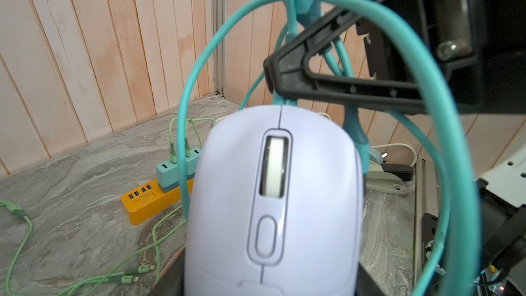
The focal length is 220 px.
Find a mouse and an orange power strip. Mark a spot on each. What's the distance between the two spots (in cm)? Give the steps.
Mouse: pixel (272, 257), depth ≈ 5.6 cm
Orange power strip: pixel (146, 201), depth ≈ 37.0 cm
Difference in the image plane ≈ 21.7 cm
Depth difference = 37.0 − 5.6 = 31.4 cm
Straight-line distance = √(difference in the image plane² + depth difference²) = √(21.7² + 31.4²) = 38.2 cm
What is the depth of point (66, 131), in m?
0.52
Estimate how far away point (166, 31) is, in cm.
65.1
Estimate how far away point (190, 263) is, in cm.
6.5
